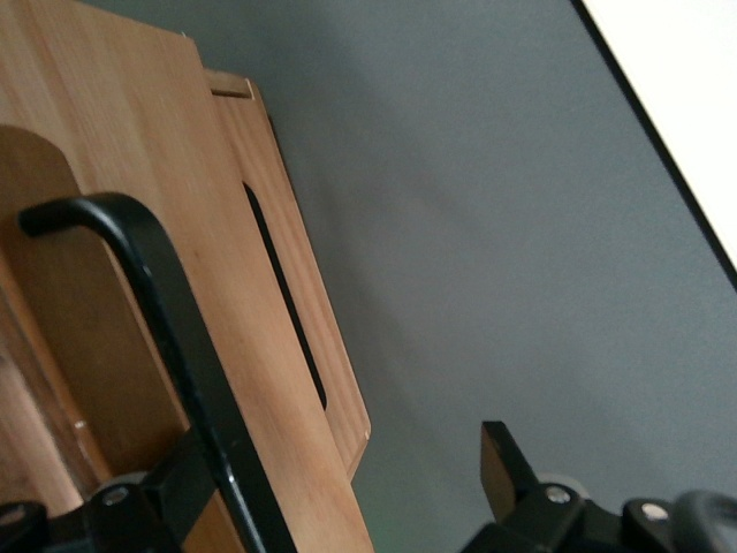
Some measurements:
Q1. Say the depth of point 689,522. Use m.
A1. 0.085 metres

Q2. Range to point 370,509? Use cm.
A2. 48.4 centimetres

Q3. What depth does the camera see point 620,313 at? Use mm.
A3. 350 millimetres

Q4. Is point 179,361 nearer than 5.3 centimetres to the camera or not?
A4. no

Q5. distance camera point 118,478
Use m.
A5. 0.114 metres

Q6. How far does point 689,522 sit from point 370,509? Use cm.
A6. 45.4 centimetres

